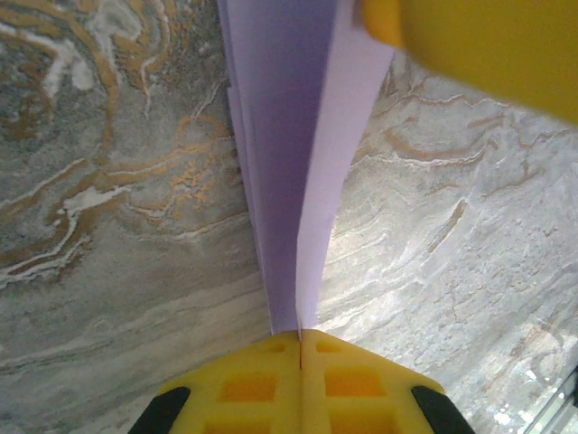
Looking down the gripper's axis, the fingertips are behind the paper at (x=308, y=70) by 16 millimeters.
